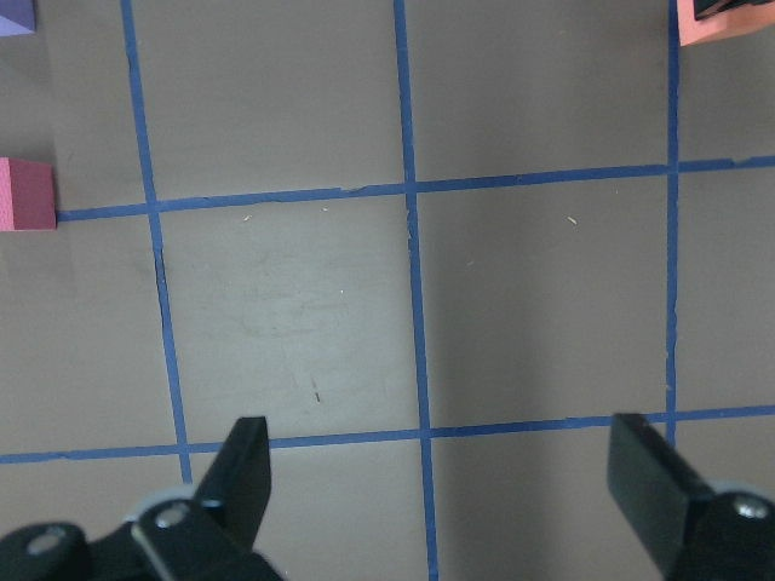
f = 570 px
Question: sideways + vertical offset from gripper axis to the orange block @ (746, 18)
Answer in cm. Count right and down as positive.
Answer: (19.6, -16.1)

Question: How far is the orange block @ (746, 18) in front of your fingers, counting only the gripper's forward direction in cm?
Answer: 22.6

